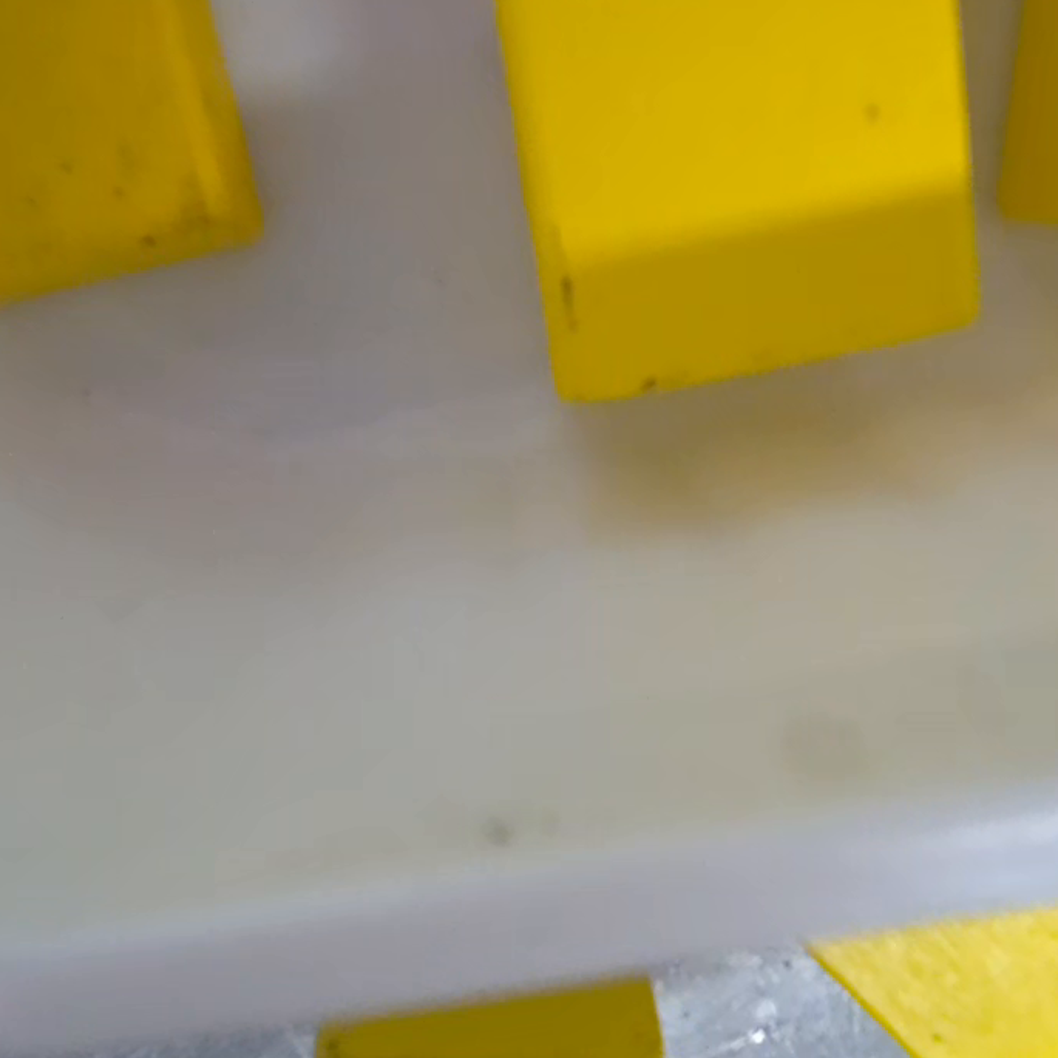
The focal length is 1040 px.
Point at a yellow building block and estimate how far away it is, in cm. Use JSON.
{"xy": [725, 5], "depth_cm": 6.7}
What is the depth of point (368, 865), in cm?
4.4
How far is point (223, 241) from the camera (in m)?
0.088
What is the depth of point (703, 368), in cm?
7.2
